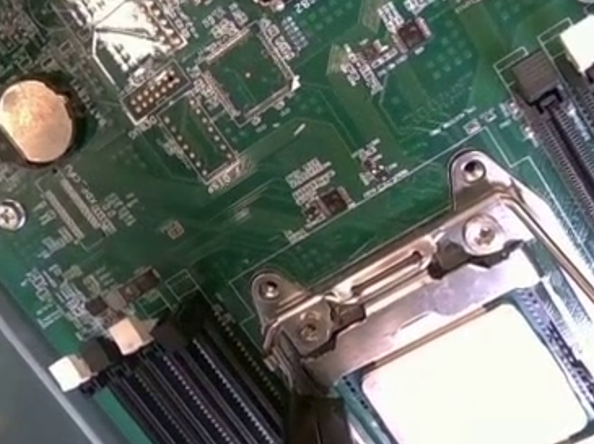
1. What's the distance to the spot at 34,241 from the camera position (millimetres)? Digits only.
165
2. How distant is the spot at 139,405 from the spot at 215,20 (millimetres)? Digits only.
102
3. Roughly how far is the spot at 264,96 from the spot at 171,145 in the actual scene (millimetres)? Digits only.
26
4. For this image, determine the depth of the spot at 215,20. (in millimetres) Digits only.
142
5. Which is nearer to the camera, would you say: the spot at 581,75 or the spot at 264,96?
spot at 581,75
